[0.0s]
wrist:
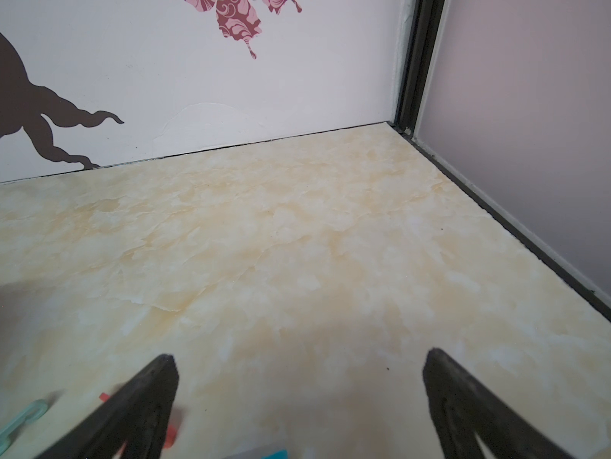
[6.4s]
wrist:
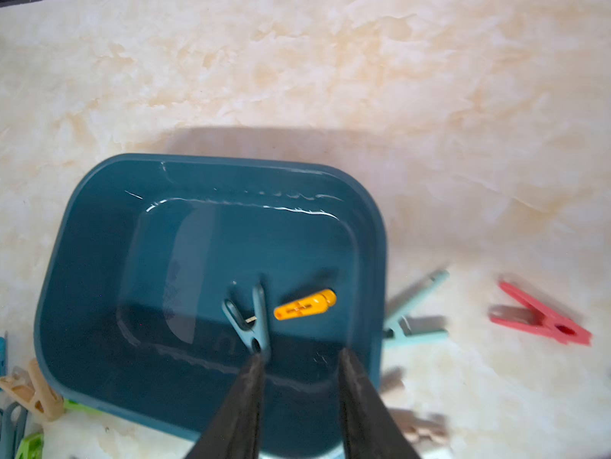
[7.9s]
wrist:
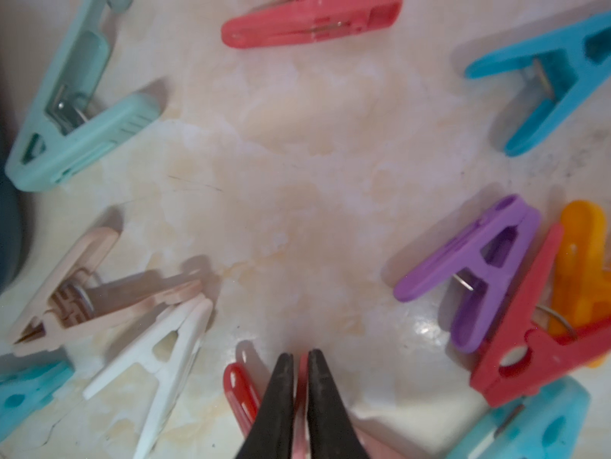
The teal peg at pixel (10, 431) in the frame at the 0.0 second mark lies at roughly 160 mm from the camera.
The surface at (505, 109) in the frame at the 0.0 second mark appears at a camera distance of 320 mm.
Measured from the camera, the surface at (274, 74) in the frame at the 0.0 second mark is 427 mm away.
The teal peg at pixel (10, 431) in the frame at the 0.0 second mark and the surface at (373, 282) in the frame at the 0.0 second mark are 266 mm apart.
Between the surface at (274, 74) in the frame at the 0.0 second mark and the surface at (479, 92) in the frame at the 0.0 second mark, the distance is 308 mm.
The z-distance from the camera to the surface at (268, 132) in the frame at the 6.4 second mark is 256 mm.
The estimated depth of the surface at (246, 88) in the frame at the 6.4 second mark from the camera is 271 mm.
